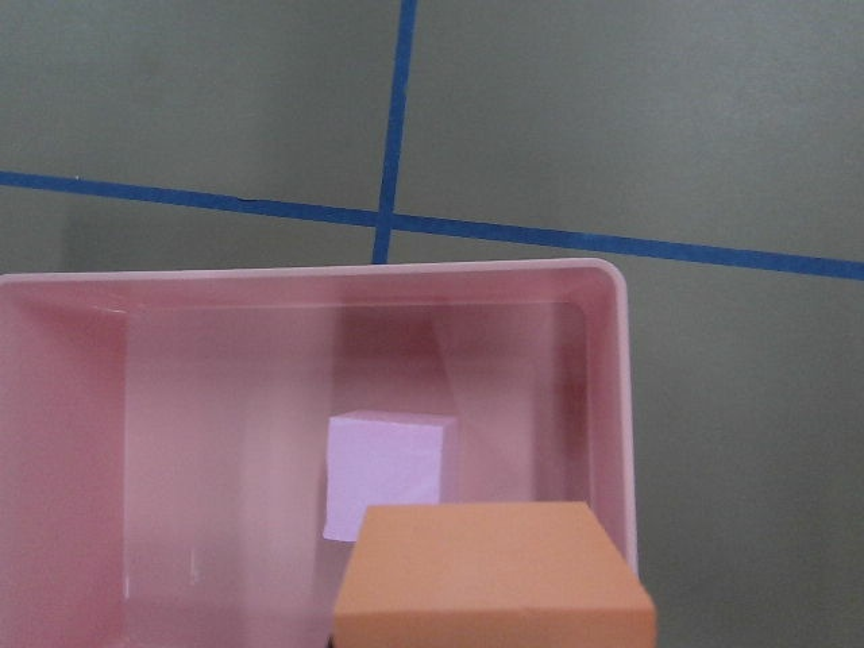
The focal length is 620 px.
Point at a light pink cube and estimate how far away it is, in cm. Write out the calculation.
Location: (388, 458)
Opposite edges: (329, 474), (455, 481)
Apparent span = √((455 - 329)² + (481 - 474)²) = 126 px
Physical span ≈ 7.1 cm
Distance = focal length × physical span / apparent span = 620 × 7.1 / 126 = 34.9 cm
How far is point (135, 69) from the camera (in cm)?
43.2
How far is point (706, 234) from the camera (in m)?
0.358
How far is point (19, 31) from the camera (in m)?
0.451
